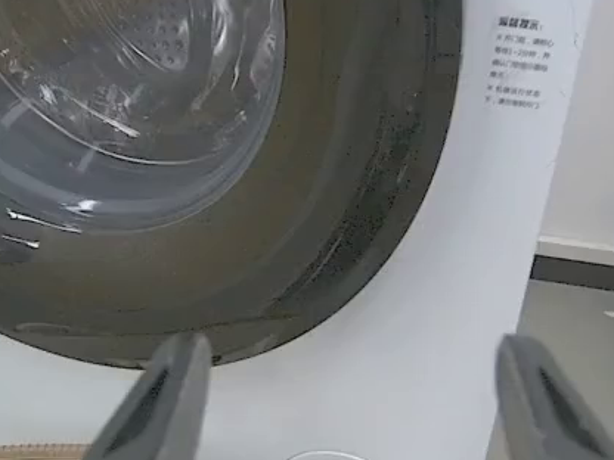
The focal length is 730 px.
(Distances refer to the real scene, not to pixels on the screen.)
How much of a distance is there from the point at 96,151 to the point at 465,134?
0.878ft

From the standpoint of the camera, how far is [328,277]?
0.44 m

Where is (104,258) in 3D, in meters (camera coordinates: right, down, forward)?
(-0.138, 0.020, 0.502)

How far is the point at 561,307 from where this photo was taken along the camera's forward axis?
97.4cm

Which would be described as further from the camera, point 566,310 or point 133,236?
point 566,310

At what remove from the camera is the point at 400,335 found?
49.4cm

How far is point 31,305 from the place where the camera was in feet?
1.73

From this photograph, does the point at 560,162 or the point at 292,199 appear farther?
the point at 560,162

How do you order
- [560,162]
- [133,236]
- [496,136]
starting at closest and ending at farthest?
[496,136] < [133,236] < [560,162]

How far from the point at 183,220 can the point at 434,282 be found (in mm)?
169

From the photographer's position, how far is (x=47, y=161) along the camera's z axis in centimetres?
54.6

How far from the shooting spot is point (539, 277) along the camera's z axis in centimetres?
101.1

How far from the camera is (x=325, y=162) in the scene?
1.343ft

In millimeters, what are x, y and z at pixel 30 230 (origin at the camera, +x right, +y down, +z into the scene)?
(-195, 1, 524)

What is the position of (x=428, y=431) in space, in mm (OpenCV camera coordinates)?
(92, 152, 533)

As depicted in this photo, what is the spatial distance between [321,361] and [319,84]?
0.22 meters

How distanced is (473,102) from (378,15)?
77mm

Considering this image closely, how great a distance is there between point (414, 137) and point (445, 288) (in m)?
0.13

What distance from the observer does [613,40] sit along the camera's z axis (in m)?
0.83

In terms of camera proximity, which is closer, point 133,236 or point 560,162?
point 133,236

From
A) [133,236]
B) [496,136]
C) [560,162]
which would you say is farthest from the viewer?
[560,162]

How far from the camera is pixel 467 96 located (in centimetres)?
39.9

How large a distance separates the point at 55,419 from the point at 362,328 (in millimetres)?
315
